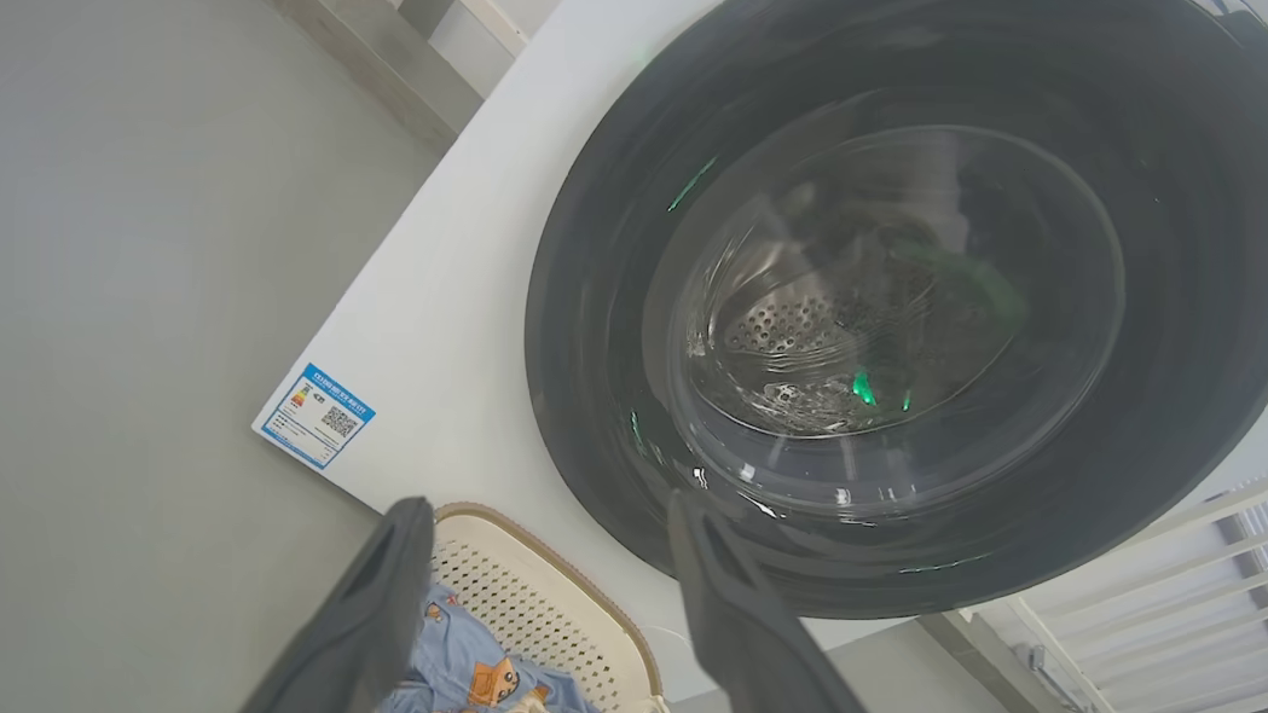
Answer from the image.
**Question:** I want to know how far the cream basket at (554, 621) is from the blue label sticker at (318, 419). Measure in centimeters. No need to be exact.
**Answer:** 29 cm

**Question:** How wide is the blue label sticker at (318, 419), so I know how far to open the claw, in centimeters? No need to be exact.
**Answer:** 6 cm

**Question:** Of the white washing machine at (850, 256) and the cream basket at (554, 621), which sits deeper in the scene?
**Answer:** the cream basket

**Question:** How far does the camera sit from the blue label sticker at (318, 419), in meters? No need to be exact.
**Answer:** 0.51 m

